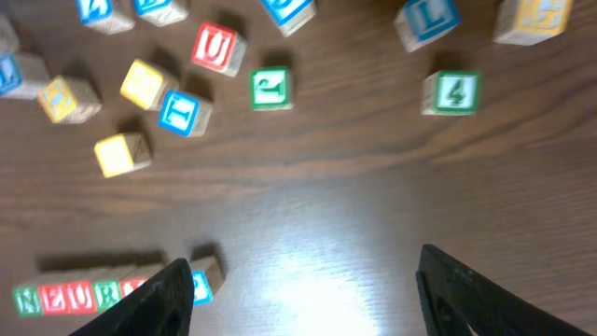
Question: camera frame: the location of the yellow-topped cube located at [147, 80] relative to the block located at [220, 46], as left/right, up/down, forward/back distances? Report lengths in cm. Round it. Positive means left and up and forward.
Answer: (+6, -2, +1)

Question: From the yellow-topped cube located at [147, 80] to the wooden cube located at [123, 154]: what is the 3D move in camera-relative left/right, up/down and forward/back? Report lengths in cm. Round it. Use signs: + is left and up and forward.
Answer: (+3, -6, +1)

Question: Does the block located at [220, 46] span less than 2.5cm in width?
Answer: no

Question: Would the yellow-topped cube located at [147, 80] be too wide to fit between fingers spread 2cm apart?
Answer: yes

